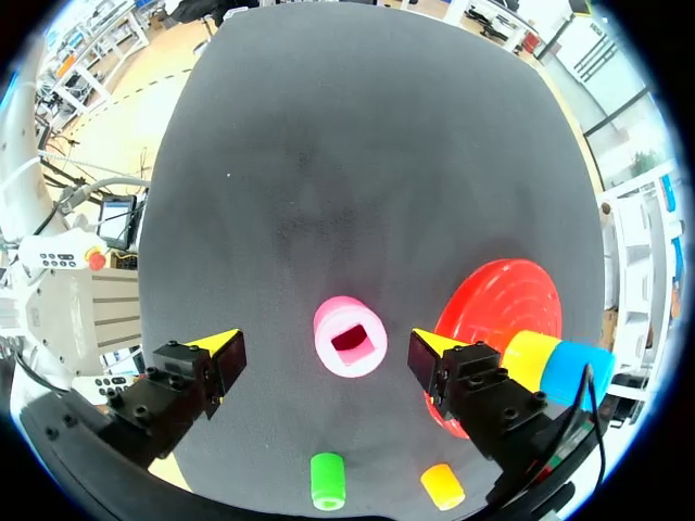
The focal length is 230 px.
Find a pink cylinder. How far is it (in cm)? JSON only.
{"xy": [351, 341], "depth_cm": 10.4}
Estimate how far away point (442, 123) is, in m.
0.175
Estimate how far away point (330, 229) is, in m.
0.159
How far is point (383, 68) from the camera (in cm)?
18.2
